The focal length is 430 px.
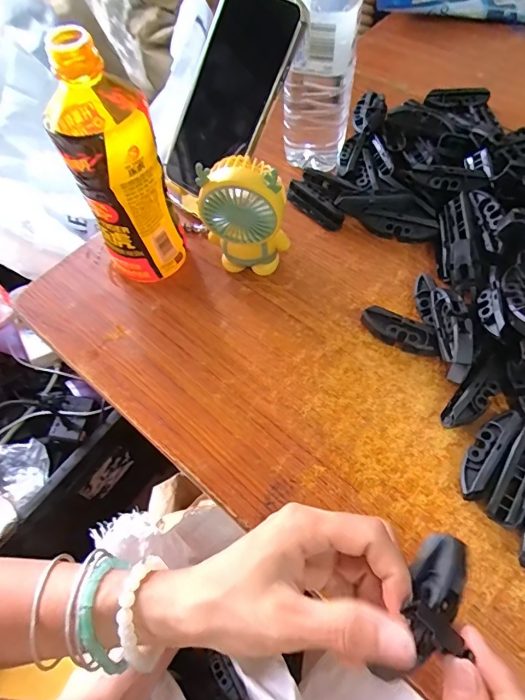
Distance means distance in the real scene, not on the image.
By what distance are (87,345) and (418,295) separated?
288 millimetres

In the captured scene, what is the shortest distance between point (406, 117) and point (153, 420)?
1.355ft

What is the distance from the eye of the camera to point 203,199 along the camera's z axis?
33.3cm

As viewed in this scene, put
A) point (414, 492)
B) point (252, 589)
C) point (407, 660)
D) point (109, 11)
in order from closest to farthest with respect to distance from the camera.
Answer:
point (407, 660) → point (252, 589) → point (414, 492) → point (109, 11)

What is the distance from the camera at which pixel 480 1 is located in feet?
1.903

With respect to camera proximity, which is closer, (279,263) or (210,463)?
(210,463)

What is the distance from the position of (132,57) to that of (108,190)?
1470mm

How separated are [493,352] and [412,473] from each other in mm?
112

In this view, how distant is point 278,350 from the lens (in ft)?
1.199

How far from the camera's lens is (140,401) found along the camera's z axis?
0.349 metres

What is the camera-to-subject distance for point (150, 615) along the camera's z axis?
0.704 ft

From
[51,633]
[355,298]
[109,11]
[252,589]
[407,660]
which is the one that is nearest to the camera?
[407,660]

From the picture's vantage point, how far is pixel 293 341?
0.369 meters

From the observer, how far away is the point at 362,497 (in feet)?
0.998

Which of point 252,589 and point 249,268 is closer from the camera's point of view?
point 252,589

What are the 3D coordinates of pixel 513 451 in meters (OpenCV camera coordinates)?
(0.170, 0.069, 0.293)

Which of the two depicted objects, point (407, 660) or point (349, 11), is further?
point (349, 11)

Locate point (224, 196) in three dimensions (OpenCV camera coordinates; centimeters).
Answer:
(-2.9, -11.6, 32.5)

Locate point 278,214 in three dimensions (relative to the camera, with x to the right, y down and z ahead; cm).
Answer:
(1.3, -10.6, 33.8)

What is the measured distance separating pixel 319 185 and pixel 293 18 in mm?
151

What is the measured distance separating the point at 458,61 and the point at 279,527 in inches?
25.80

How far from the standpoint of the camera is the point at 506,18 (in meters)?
0.592

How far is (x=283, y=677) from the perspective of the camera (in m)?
0.461
